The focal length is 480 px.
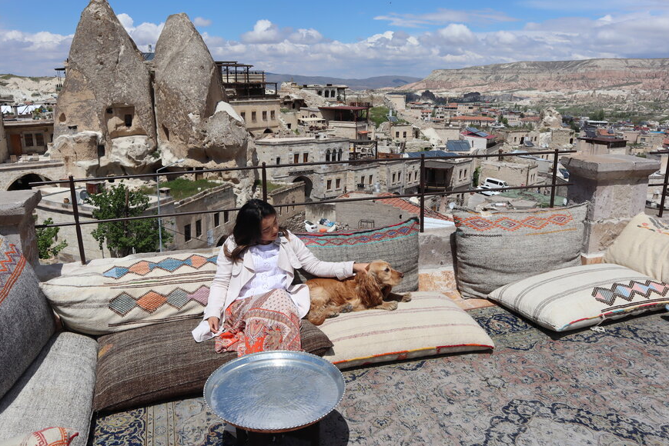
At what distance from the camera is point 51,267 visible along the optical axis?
3.50m

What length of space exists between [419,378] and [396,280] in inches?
28.6

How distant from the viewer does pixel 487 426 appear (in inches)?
105

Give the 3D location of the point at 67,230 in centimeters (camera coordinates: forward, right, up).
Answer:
(1698, -951, -26)

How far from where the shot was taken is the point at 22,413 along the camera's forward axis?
2.39m

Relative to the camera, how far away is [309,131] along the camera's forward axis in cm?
4348

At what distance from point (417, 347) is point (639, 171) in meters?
3.03

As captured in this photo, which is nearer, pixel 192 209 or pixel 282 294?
pixel 282 294

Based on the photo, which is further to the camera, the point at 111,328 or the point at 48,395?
the point at 111,328

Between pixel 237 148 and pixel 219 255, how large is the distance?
74.1 feet

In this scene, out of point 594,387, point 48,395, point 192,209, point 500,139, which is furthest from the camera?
point 500,139

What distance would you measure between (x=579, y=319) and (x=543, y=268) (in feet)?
2.47

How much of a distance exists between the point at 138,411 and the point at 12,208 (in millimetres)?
1530

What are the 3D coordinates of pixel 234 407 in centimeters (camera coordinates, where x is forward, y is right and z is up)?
(214, -44, -81)

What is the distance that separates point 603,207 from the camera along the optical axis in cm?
469

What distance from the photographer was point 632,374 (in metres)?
3.19

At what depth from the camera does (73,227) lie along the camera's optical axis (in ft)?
52.2

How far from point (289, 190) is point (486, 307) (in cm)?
2304

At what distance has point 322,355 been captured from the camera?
3049mm

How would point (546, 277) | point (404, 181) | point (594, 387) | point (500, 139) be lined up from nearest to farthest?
point (594, 387) < point (546, 277) < point (404, 181) < point (500, 139)

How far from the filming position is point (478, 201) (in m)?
30.5

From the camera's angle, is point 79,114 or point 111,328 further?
point 79,114

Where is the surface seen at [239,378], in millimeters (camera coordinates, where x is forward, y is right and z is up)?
(2354, -465, -757)
